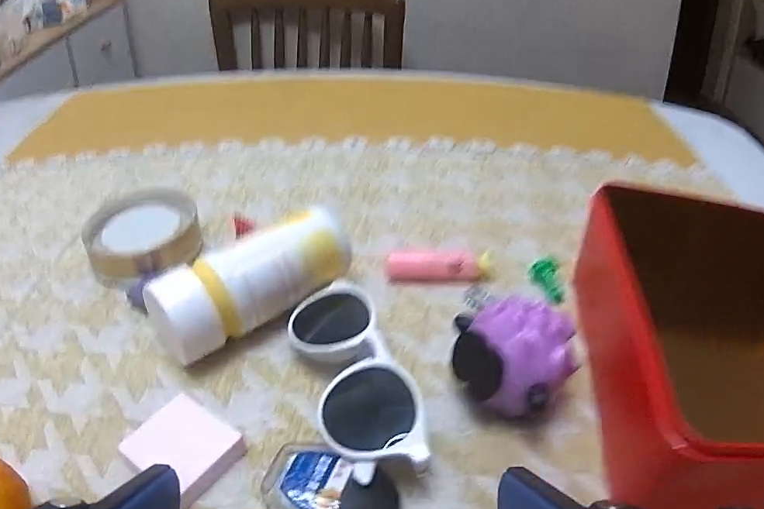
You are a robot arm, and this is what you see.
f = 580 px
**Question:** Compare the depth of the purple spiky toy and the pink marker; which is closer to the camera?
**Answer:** purple spiky toy

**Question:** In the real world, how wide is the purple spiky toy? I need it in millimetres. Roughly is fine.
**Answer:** 49

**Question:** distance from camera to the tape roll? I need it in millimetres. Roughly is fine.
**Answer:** 335

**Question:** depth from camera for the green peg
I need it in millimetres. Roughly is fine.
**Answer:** 321

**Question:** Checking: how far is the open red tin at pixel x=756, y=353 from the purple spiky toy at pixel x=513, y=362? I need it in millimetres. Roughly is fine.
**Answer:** 190

